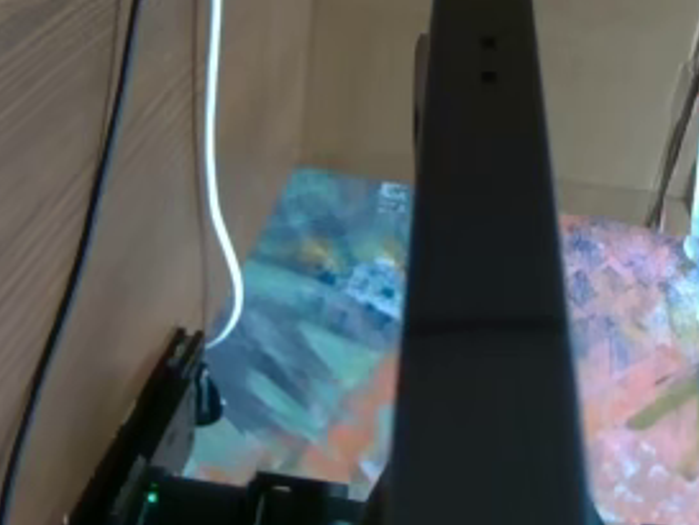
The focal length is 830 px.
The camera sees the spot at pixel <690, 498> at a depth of 1227 millimetres.
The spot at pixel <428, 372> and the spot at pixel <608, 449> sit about 1211 millimetres from each other.
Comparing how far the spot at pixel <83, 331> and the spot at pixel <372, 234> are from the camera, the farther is the spot at pixel <372, 234>.
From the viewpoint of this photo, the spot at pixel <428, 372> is 76 millimetres away.
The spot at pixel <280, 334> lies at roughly 1155 millimetres from the camera.
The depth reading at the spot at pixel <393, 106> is 960 millimetres.
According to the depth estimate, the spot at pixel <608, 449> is 1197 millimetres from the camera.
